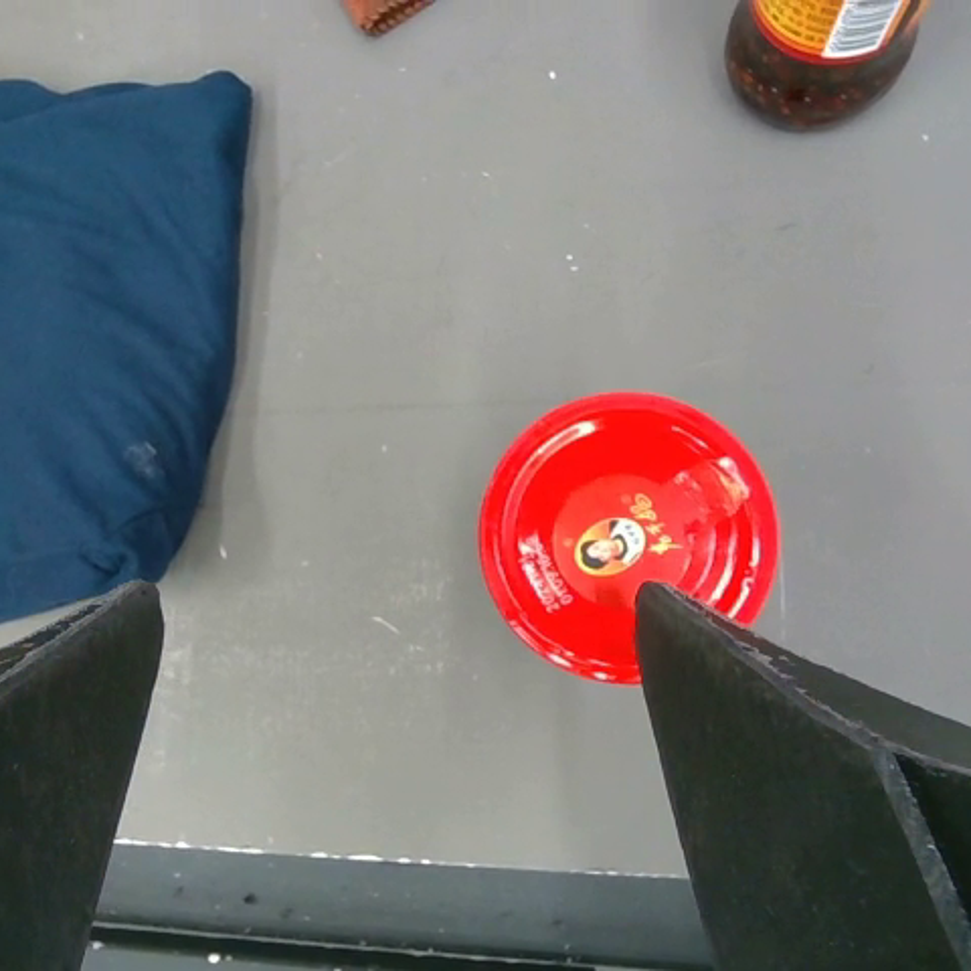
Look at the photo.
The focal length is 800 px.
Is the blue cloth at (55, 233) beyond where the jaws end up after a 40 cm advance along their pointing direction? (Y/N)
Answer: N
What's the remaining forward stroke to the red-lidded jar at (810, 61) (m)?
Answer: approx. 0.212 m
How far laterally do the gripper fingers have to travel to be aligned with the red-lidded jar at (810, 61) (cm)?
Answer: right by 14.3 cm
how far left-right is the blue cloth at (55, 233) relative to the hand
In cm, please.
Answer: left by 15.2 cm
